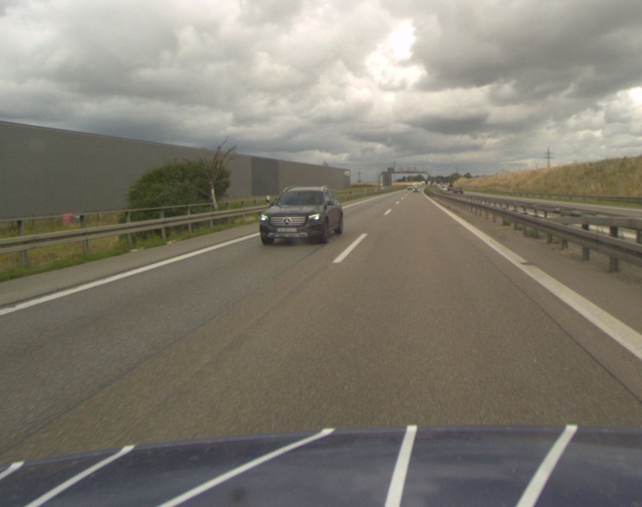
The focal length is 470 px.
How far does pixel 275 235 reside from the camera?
13.5 metres

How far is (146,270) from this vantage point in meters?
11.6

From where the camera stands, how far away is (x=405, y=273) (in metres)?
9.14

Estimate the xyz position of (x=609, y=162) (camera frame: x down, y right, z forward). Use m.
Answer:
(-13.06, 43.08, 62.32)

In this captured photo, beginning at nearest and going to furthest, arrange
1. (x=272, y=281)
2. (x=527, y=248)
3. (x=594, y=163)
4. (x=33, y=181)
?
1. (x=272, y=281)
2. (x=527, y=248)
3. (x=594, y=163)
4. (x=33, y=181)

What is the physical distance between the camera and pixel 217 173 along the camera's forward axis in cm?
2854

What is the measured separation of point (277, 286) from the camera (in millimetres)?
8722

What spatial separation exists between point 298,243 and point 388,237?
2904 millimetres

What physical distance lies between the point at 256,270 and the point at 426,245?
519 cm

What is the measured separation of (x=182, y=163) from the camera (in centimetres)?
2948

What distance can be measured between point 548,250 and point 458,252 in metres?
2.27

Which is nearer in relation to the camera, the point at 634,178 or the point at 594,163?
the point at 634,178

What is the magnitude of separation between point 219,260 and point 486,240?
7460mm

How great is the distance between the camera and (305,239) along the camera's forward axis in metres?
13.3

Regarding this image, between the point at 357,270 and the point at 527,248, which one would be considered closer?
the point at 357,270

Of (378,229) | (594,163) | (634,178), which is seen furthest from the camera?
(594,163)

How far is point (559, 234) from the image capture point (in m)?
9.13

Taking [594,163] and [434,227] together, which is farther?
[594,163]

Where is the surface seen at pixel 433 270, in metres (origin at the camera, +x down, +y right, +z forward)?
(0.35, 2.28, 9.20)

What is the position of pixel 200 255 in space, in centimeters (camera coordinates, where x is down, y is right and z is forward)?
(-2, -310, 1400)

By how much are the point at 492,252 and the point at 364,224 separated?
9909mm

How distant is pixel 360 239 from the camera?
15.2 metres

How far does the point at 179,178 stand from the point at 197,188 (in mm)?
1136
